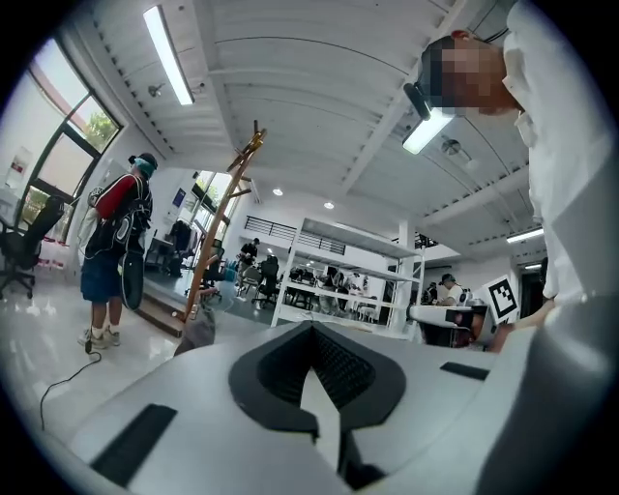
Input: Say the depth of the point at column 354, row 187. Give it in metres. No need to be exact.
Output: Roughly 2.55 metres.
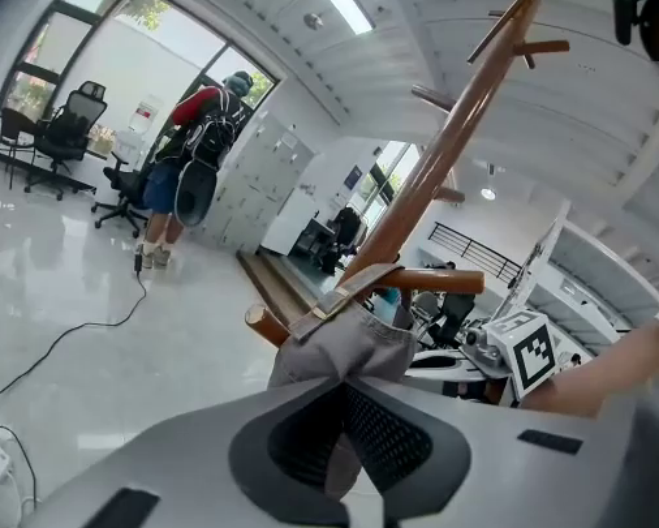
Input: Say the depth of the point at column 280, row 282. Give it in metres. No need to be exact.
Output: Roughly 2.47 metres.
